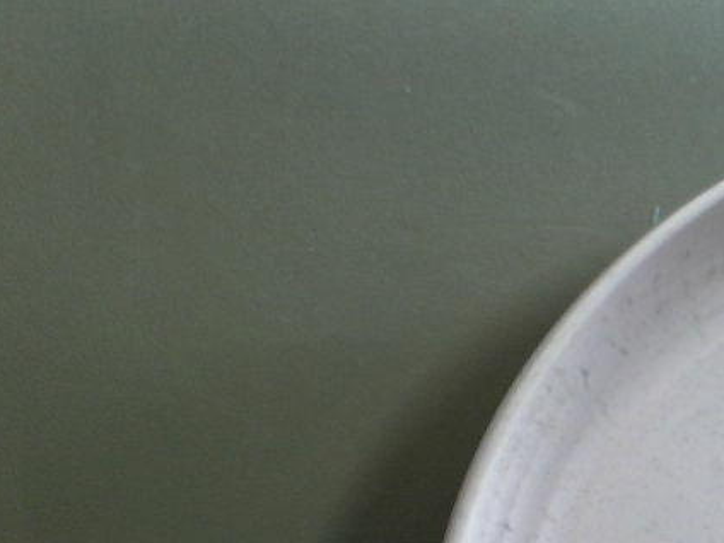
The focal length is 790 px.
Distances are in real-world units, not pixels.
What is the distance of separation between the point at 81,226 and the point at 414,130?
7.2 centimetres

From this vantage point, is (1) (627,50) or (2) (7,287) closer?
(2) (7,287)

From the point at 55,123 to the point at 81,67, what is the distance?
0.012m

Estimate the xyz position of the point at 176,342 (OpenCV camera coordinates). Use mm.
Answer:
(-38, 15, 161)

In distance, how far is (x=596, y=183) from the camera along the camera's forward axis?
0.589 ft

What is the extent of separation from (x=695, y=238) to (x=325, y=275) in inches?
2.99

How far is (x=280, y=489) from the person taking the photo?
16.6cm

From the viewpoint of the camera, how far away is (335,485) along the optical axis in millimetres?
168

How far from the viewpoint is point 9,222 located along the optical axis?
6.09 inches

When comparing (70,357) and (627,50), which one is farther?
(627,50)

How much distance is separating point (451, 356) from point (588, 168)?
0.051 meters

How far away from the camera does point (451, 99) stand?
173 mm

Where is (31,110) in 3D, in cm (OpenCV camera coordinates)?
(-6.5, -3.2, 15.6)

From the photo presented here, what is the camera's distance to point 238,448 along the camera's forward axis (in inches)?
6.46

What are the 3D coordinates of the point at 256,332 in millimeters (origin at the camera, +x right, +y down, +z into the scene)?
(-22, 13, 165)

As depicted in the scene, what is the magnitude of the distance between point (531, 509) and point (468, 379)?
0.030 m

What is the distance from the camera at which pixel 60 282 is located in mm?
157

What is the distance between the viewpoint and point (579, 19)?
178 mm

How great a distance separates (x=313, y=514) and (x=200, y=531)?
0.024 m

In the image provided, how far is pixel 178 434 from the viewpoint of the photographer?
0.162 meters
